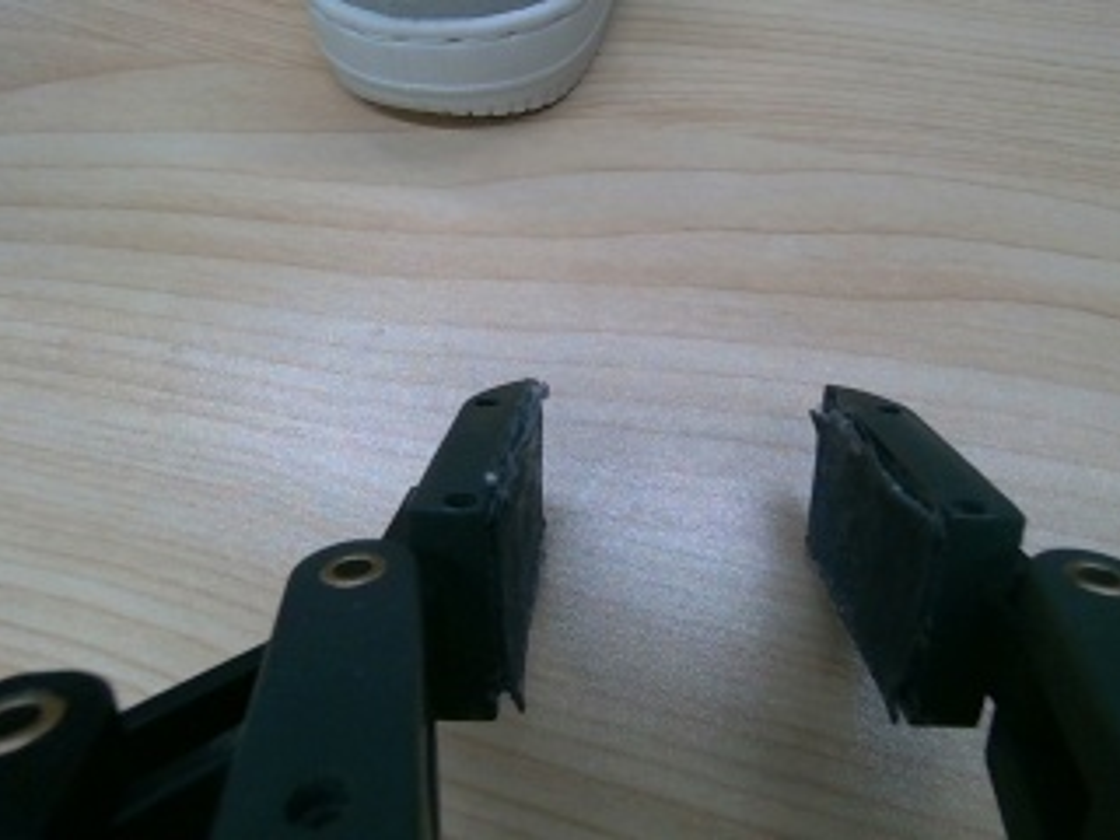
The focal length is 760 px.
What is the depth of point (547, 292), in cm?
13.2
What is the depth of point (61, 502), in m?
0.112
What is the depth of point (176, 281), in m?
0.132
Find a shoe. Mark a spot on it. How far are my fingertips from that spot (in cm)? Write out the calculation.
Where the fingertips would meet: at (678, 463), depth ≈ 11.2 cm
Shoe: at (460, 54), depth ≈ 13.8 cm
Ahead = object depth − fingertip depth = 13.8 − 11.2 = 2.6 cm
Right of the fingertips ≈ -3.8 cm
Down from the fingertips ≈ -7.3 cm
Straight-line distance = √(ahead² + right² + down²) = √(2.6² + (-3.8)² + (-7.3)²) = 8.6 cm
